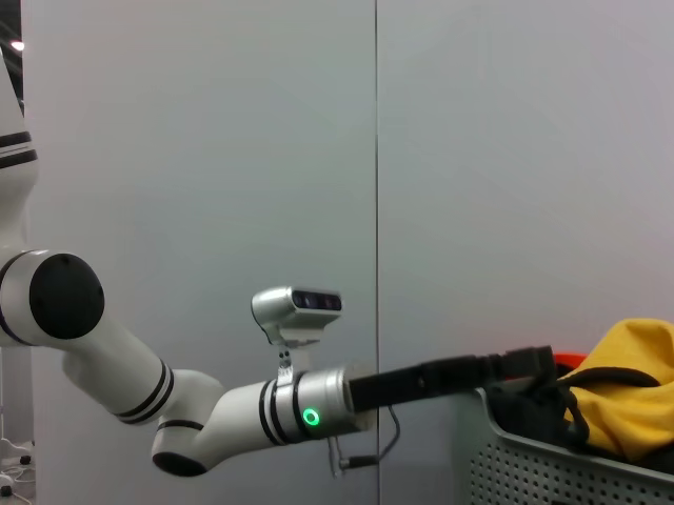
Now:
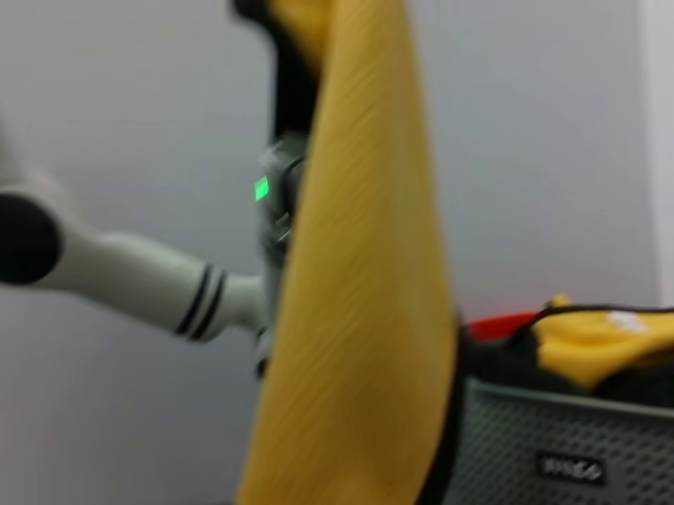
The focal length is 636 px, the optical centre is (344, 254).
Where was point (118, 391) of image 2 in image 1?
hidden
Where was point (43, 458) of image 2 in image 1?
[89, 463]
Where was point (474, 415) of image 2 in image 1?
[499, 458]
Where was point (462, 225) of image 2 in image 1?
[495, 263]
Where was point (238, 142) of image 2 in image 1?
[285, 175]
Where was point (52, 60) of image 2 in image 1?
[116, 91]
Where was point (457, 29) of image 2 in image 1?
[500, 75]
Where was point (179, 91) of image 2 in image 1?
[233, 124]
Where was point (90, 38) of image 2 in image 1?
[152, 71]
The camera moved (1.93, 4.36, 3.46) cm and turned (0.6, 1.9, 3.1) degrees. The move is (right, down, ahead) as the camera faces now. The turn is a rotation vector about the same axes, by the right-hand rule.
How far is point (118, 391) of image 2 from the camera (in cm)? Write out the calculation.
In image 1: hidden, so can't triangulate
Estimated depth ≈ 67.3 cm
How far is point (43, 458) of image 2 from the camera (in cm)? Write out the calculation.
In image 1: (89, 463)
Lens distortion: small
Without the rotation = (89, 463) rotated by (-0.6, -1.9, -3.1) degrees = (75, 488)
Parallax in x = 75 − 43 = 32 px
Pixels from centre = 75 − 344 = -269 px
Depth = (focal length × move right − pixels from centre × move ahead) / parallax = (636 × 1.93 − (-269) × 3.46) / 32 = (1227.48 − (-930.74)) / 32 = 2158.22 / 32 = 67.4 cm
